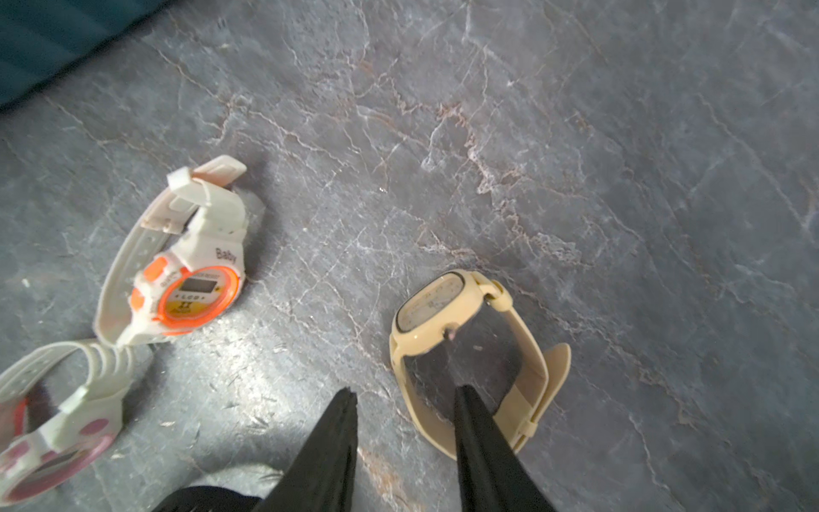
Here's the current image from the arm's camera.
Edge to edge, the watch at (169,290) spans 1.8 in.
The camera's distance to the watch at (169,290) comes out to 3.6 in.
